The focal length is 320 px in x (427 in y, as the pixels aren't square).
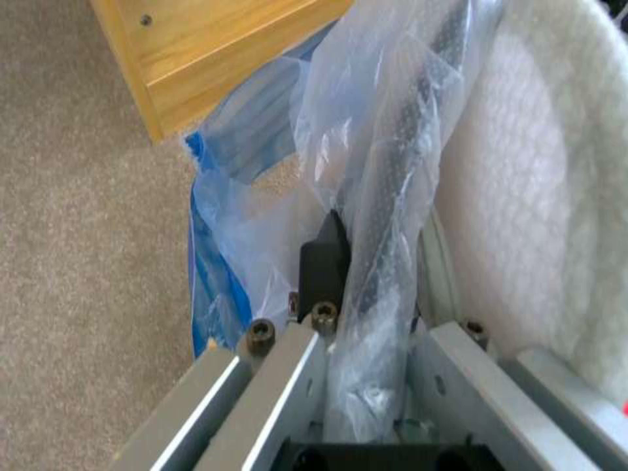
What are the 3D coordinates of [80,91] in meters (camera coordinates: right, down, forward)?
(-0.335, -0.160, 0.455)

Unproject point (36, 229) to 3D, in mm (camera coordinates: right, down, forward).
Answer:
(-351, -9, 402)

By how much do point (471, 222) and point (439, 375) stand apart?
4.5 centimetres

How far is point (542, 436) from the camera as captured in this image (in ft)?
0.199

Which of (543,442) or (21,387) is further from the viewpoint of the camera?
(21,387)

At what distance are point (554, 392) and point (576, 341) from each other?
13 millimetres

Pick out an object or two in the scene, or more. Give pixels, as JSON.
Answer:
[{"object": "white slipper", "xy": [523, 197]}]

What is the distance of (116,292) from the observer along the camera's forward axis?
1.319ft

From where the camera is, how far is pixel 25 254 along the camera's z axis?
39.3 cm

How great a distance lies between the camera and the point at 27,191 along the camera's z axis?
41.0cm

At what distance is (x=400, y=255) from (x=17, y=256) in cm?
49.1

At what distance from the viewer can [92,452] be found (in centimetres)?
35.8

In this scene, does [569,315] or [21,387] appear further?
[21,387]

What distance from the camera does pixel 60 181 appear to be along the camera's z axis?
0.421 meters

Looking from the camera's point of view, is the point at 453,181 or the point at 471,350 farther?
the point at 453,181

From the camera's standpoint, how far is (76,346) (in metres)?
0.381

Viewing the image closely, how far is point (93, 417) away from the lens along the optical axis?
366 millimetres

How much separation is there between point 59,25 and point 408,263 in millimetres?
606
